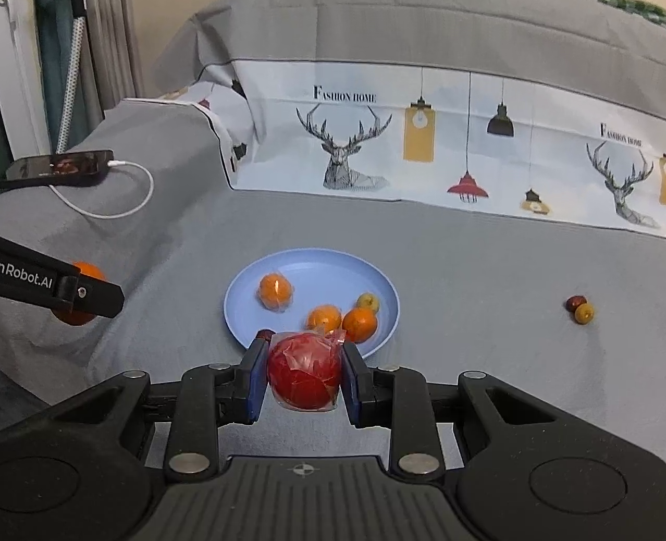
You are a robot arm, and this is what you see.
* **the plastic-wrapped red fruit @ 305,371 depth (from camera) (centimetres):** 12
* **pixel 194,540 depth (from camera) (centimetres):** 4
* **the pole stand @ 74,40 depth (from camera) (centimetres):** 61
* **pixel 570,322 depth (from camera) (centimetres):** 43
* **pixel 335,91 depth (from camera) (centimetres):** 72
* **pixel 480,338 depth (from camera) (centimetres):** 42
